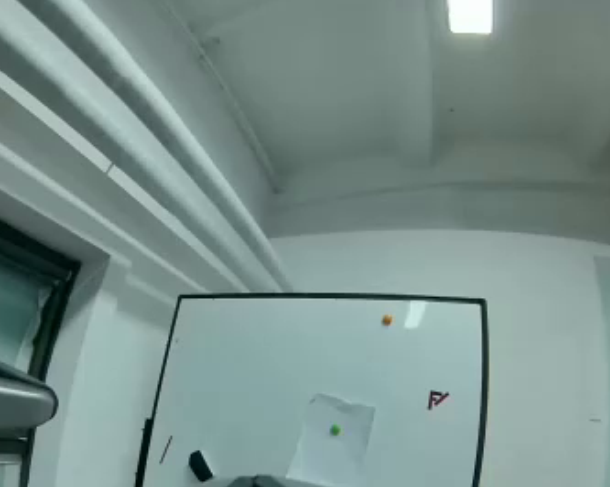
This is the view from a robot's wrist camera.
the spot at pixel <416, 317> depth ... 34.3 in
more remote of the paper located at <334, 438> and the spot at pixel <55, 301> ... the spot at pixel <55, 301>
Euclidean the paper located at <334, 438>–the spot at pixel <345, 396> ... 5.4 in
nearest to cam (the spot at pixel <121, 392>|the spot at pixel <391, 191>) ... the spot at pixel <121, 392>
distance to the spot at pixel <334, 116> minus distance to the spot at pixel <345, 396> ... 59.6 in
